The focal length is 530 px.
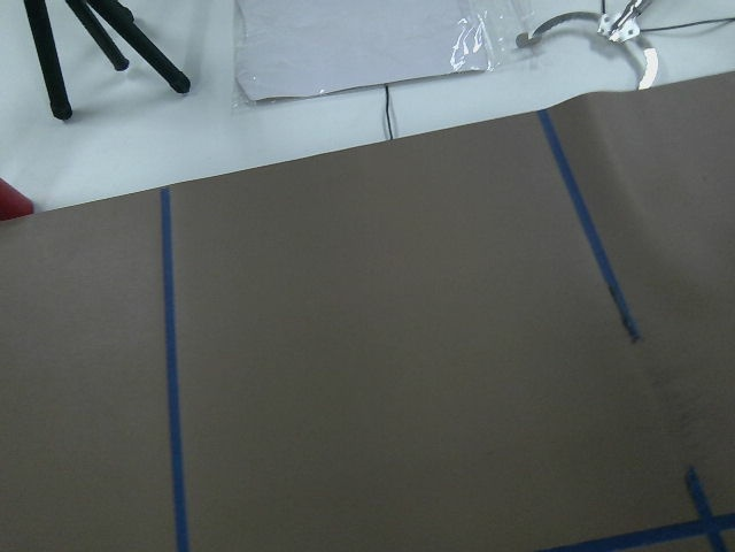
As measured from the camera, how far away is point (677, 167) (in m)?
0.508

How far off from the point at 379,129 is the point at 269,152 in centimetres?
14.5

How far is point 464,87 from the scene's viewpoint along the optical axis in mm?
698

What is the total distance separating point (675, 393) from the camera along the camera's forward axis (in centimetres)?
43.1

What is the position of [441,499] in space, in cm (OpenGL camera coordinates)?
(5.8, -17.4, -42.1)

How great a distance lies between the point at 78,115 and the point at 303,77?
1.060ft

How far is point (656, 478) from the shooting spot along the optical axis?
0.409 m

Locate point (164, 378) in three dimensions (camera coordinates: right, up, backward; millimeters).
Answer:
(-184, -90, -485)

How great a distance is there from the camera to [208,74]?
2.474ft

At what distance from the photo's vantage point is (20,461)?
18.53 inches

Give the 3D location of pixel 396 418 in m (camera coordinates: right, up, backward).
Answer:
(0.024, -0.117, -0.449)

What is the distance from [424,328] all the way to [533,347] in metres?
0.094

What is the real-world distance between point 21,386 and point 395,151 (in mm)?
425

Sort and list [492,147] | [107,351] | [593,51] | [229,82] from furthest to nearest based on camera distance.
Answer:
[229,82]
[593,51]
[492,147]
[107,351]

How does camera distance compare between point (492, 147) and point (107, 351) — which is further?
point (492, 147)

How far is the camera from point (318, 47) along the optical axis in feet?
2.455

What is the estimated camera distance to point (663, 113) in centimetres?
53.2

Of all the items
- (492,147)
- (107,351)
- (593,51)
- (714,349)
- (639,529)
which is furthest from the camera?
(593,51)

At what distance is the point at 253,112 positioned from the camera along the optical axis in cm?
72.0

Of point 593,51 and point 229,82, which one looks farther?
point 229,82

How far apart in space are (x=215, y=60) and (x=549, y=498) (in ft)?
2.277

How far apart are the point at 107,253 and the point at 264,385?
0.729 ft
